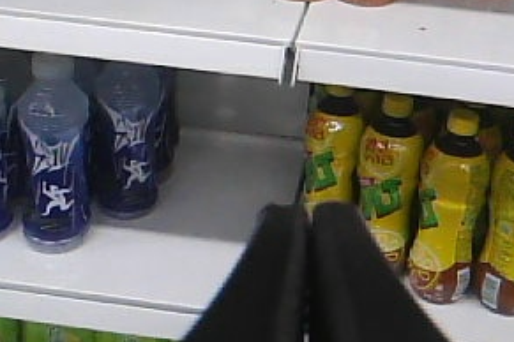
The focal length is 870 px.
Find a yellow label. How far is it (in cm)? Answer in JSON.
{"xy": [389, 157], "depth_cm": 88.1}
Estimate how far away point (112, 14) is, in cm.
78.6
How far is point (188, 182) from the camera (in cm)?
108.5
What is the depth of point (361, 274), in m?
0.095
